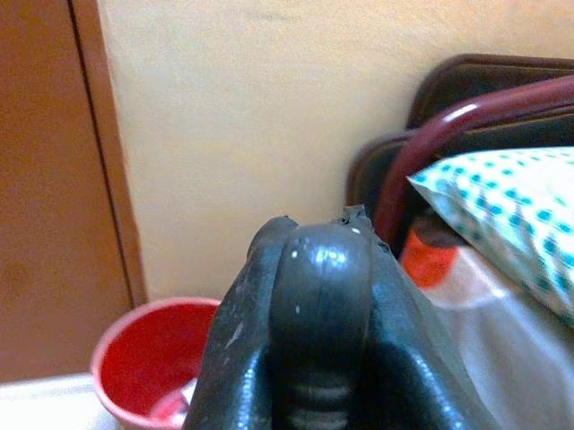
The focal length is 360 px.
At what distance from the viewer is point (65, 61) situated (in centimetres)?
53.6

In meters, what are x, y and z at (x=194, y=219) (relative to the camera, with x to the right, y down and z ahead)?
(-0.188, 0.021, 0.716)

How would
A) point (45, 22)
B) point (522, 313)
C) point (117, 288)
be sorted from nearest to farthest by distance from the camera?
1. point (522, 313)
2. point (45, 22)
3. point (117, 288)

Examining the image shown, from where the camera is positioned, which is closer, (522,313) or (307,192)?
(522,313)

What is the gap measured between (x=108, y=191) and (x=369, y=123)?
49.4cm

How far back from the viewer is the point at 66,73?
0.55 metres

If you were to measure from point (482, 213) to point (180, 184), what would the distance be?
1.630ft

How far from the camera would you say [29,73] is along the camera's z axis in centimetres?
53.4

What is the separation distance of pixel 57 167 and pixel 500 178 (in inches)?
26.96

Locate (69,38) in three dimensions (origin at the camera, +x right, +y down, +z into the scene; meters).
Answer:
(-0.318, -0.247, 0.523)

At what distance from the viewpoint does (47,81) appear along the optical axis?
0.54m

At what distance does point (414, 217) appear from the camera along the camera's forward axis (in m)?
0.61

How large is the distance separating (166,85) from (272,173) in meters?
0.24

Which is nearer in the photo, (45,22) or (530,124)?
(45,22)

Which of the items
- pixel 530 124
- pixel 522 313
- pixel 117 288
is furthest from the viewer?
pixel 117 288

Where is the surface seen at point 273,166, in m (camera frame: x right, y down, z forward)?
(-0.031, -0.081, 0.686)

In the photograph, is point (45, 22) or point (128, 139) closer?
point (45, 22)

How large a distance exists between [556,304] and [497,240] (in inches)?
3.68

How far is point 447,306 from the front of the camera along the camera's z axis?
514mm

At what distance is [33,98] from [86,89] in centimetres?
7.8

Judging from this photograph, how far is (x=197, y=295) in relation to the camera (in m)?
0.81

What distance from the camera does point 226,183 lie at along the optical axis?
687 millimetres

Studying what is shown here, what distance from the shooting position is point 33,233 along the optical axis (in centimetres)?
66.5
